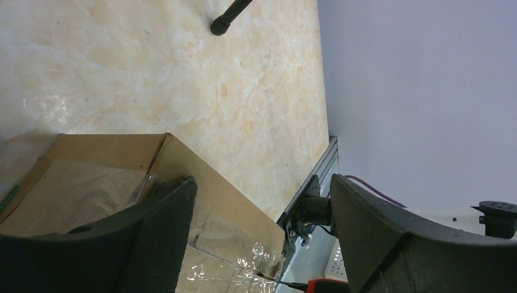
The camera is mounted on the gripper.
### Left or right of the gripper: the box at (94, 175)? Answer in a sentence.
Measured against the claw, the box at (94, 175) lies left.

